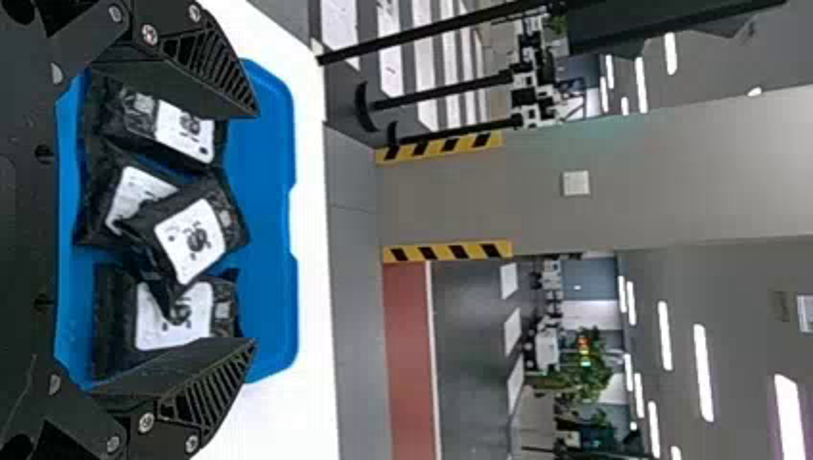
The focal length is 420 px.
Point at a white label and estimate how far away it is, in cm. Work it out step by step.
Position in the image: (186, 234)
Endpoints: (180, 214), (207, 267)
Size in the image = √((207 - 180)² + (267 - 214)²) = 59 px
Physical size ≈ 5.3 cm
Depth = focal length · physical size / size in the image = 420 · 5.3 / 59 = 37.7 cm
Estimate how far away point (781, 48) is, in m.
3.103
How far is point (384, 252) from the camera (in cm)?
260.8
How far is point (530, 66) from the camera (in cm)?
958.4
